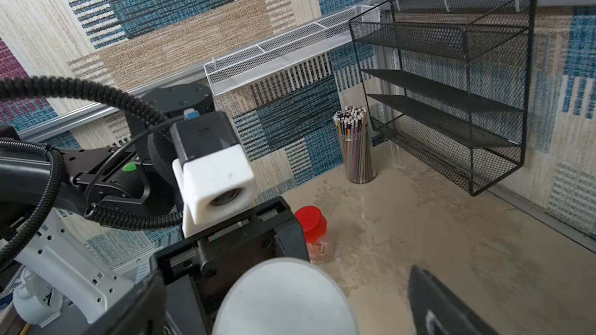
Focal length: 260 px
Q: How far in front of the tool tip does the red lid sit along the gripper's pointing direction, ignoring sideways offset, in cm?
A: 34.1 cm
Q: Would you need to slide right to line up with the red lid? Reply YES or NO.
A: YES
